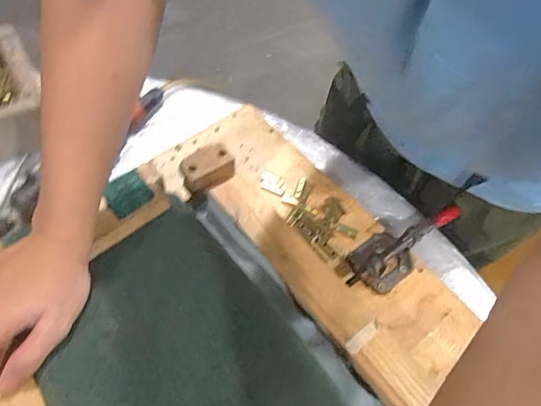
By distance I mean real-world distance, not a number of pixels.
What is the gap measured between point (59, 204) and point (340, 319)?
27.7cm

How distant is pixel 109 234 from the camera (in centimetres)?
42.5

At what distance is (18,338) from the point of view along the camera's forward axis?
13.78 inches

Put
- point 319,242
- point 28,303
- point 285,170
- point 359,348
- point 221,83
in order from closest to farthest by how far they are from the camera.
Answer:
point 28,303 < point 359,348 < point 319,242 < point 285,170 < point 221,83

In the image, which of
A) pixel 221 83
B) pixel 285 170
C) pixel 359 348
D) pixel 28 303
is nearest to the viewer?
pixel 28 303

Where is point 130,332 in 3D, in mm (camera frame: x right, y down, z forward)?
(-123, 113, 366)

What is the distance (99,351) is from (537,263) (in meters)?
0.322

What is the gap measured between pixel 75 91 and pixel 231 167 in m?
0.208

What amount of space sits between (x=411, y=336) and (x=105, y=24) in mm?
406

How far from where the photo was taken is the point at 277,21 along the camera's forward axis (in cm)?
179.4

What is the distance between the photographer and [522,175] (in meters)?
0.330

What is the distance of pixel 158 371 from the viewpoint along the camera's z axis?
1.155ft

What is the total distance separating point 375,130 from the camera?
663 millimetres

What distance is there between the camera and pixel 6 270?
34.9 centimetres

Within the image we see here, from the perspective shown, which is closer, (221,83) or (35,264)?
(35,264)

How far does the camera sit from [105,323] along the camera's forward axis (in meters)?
0.369

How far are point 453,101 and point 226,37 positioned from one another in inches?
64.05

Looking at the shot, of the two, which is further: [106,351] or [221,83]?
[221,83]

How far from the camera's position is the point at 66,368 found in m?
0.348

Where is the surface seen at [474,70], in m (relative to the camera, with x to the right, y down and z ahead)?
(0.103, -0.067, 0.221)

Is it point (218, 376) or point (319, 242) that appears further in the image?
point (319, 242)

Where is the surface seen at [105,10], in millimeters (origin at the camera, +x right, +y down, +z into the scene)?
(-119, -139, 300)

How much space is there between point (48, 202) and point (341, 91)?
1.496 ft
